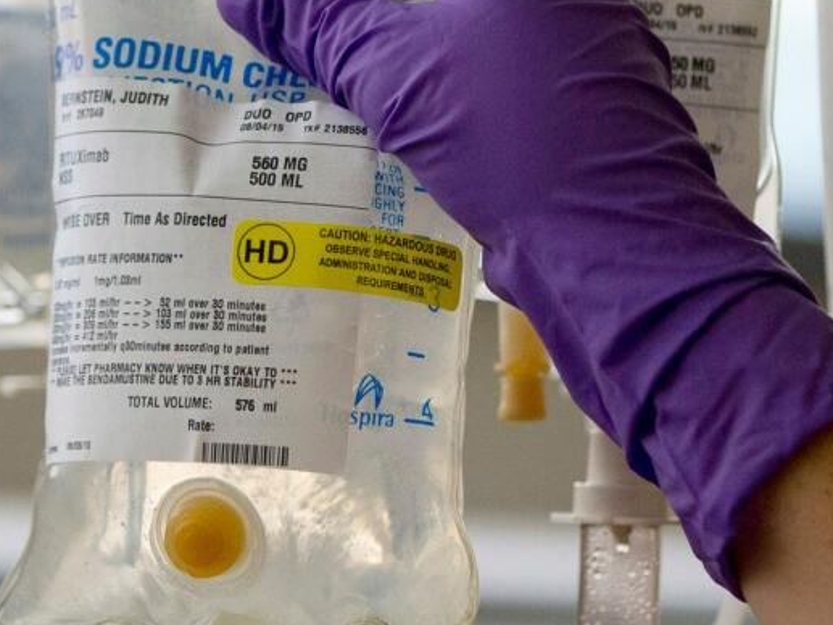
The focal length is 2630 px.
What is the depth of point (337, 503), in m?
0.662
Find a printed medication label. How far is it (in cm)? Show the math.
Position in the image: (184, 284)
Endpoints: (192, 91), (203, 458)
Span in pixels = sqrt((203 - 192)^2 + (458 - 91)^2) = 367 px
Real span: about 9.0 cm
Depth = focal length * real span / span in pixels = 2630 * 9.0 / 367 = 64.5 cm
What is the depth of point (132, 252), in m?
0.647
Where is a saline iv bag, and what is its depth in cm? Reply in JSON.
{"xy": [236, 305], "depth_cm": 64.2}
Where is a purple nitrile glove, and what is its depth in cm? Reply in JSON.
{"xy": [574, 166], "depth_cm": 65.4}
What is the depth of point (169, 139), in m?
0.653
